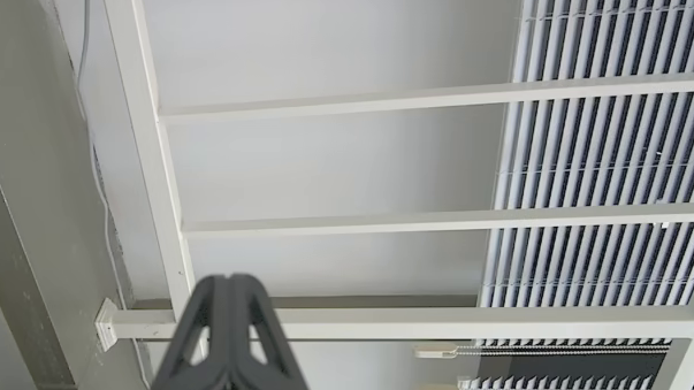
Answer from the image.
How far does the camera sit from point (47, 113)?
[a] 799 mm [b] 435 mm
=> a
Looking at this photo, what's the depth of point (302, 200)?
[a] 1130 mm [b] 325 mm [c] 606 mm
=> a
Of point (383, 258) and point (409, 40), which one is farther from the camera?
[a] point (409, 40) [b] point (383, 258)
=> b
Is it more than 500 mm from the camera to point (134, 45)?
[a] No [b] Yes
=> b
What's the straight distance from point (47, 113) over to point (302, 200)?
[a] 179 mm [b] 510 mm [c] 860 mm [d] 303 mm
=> b
